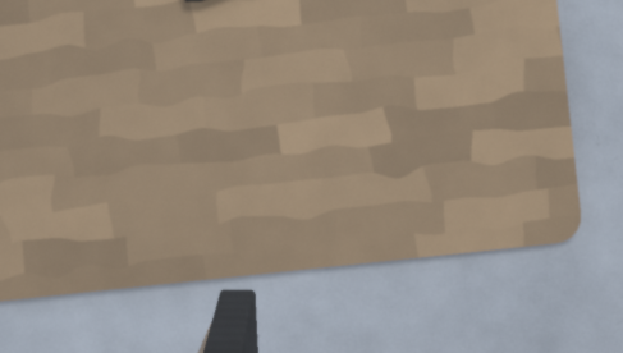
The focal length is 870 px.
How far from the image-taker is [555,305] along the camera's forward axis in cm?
35.5

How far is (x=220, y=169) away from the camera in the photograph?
14.25 inches

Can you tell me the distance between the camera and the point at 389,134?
359 millimetres

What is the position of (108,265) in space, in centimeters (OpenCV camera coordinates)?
(-8.4, 3.7, 36.3)

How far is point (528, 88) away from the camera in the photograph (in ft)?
1.168

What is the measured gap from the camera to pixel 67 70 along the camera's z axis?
367 millimetres

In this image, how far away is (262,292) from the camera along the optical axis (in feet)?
1.187

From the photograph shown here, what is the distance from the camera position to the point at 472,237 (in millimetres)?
355

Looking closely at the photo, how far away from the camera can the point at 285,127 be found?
0.361m

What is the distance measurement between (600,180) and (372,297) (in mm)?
105

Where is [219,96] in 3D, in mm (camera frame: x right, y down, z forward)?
(-38, -33, 363)

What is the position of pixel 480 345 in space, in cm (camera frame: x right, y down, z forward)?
(6.9, 7.0, 35.6)

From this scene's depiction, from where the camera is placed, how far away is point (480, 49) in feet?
1.174
